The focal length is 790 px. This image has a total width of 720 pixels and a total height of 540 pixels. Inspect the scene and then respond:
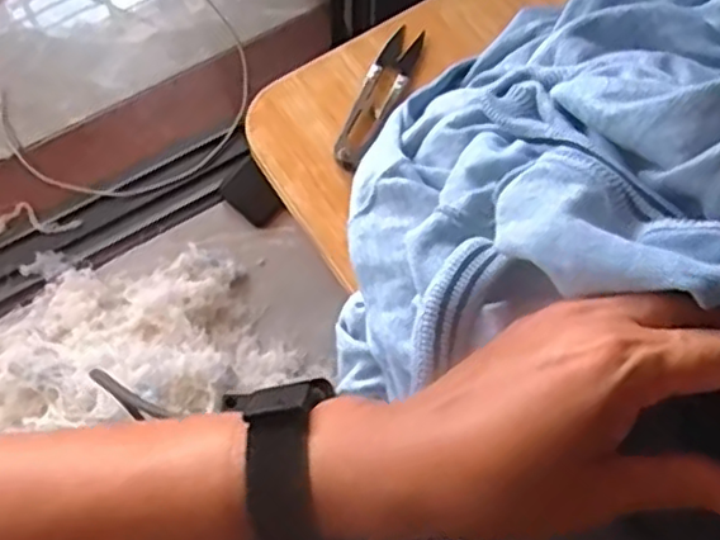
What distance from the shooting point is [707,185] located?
27.4 cm

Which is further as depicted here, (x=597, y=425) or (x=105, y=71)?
(x=105, y=71)

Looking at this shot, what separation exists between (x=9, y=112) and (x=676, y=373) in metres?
0.97

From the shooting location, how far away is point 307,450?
259 millimetres

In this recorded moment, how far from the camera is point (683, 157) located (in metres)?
0.28

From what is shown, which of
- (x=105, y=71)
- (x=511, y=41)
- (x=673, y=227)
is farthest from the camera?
(x=105, y=71)

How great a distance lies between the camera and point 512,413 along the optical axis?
25.3cm

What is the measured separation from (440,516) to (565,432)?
48mm

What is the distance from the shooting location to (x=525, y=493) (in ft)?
0.83

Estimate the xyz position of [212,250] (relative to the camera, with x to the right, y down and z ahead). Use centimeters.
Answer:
(-17.5, -2.3, 93.7)

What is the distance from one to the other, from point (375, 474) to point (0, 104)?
0.93 m

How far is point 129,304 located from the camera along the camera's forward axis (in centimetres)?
89.8

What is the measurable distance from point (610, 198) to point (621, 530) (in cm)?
13.0

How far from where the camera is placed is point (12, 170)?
38.92 inches

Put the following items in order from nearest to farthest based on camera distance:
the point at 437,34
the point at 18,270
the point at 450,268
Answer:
the point at 450,268, the point at 437,34, the point at 18,270

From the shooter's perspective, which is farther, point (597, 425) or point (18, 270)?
point (18, 270)

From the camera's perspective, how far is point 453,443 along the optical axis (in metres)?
0.26

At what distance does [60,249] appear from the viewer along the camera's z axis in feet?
3.11

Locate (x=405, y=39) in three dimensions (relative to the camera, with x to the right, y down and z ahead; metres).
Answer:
(0.027, -0.136, 0.467)

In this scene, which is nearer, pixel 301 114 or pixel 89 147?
pixel 301 114

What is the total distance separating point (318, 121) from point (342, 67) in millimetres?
39

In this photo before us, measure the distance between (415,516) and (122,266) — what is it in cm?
76.0

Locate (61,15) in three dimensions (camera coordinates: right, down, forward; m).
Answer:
(-0.456, -0.388, 1.206)
